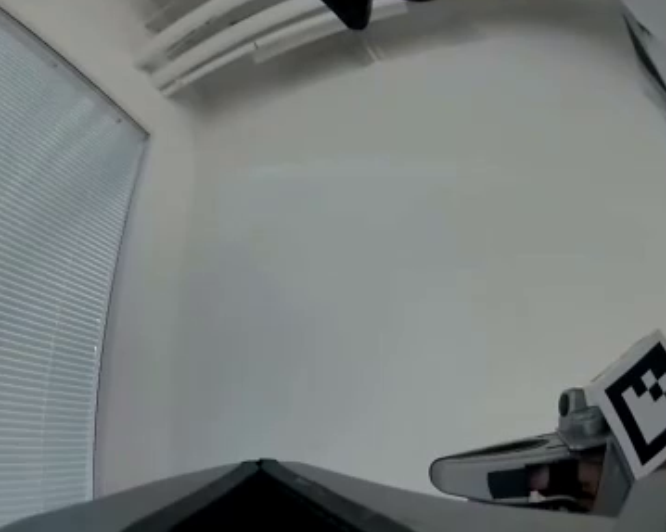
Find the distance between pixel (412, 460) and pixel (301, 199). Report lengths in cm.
94.1

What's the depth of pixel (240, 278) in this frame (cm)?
98.5

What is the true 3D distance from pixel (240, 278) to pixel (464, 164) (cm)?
90.9

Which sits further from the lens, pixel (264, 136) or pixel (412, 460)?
pixel (264, 136)

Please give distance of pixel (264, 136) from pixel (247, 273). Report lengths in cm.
75.4

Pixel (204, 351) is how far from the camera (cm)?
87.6

